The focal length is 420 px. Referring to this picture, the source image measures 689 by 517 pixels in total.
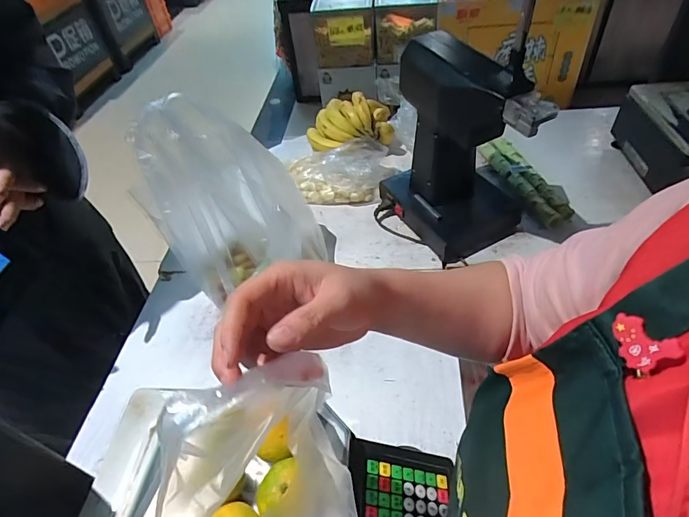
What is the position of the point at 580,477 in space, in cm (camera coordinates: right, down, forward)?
(12.5, 11.6, 21.8)

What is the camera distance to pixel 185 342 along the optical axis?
31.27 inches

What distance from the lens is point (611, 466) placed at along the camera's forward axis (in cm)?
20.6

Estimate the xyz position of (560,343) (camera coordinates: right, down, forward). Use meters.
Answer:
(0.134, 0.052, 0.255)

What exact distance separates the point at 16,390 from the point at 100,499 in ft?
1.828

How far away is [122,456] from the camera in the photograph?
0.511m

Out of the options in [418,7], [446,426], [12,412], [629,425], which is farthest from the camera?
[418,7]

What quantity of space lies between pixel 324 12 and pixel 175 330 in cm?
220.7

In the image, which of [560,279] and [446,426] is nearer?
[560,279]

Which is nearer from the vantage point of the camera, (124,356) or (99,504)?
(99,504)

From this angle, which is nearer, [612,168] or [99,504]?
[99,504]

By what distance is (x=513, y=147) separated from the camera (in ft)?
3.350

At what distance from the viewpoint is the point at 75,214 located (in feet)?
2.582

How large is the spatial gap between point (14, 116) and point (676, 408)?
833mm

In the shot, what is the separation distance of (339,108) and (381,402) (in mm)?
739

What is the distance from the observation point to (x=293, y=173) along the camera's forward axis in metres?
1.108

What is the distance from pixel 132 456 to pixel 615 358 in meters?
0.522

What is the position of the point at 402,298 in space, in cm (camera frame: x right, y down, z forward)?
(4.7, 3.2, 33.8)

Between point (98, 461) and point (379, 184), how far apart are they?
2.474ft

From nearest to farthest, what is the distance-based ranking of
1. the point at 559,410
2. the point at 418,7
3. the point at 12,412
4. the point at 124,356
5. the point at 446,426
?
1. the point at 559,410
2. the point at 446,426
3. the point at 124,356
4. the point at 12,412
5. the point at 418,7

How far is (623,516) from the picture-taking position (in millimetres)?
187

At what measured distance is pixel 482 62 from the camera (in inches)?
26.04

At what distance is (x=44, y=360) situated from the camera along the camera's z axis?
0.832 metres
